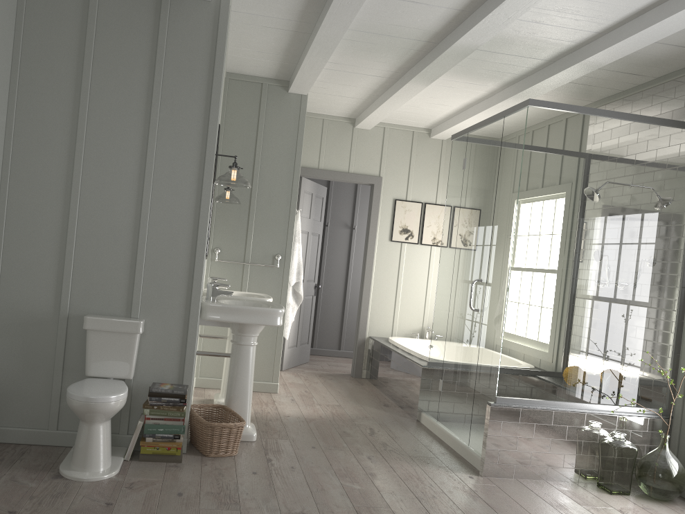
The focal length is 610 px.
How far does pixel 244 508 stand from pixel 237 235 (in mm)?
2877

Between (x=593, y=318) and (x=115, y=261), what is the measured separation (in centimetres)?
299

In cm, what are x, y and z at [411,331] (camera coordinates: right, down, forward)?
(76, 82, 680)

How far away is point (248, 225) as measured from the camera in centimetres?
539

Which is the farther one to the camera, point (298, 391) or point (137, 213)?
point (298, 391)

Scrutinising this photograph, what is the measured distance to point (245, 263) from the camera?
17.5 feet

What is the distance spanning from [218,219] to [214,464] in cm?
245

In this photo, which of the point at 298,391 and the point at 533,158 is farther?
the point at 298,391

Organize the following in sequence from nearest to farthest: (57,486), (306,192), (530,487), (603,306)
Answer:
(57,486) → (530,487) → (603,306) → (306,192)

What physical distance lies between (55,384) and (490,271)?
282 centimetres

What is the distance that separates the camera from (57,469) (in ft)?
10.1

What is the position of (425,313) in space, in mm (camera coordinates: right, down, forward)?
(910, 623, 6821)

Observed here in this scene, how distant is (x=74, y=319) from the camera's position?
3.44 meters

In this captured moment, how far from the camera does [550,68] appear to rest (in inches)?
176

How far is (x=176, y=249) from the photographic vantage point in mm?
3558

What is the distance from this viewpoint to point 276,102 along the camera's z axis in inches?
214

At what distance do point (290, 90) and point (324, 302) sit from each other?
129 inches

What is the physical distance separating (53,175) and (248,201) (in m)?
2.15

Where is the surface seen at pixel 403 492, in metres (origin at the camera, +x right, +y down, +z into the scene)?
(0.34, 1.31, 3.41)

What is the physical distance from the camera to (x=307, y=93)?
544 cm

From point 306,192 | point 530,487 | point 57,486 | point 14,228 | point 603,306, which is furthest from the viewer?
point 306,192

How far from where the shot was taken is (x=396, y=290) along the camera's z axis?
6758 millimetres
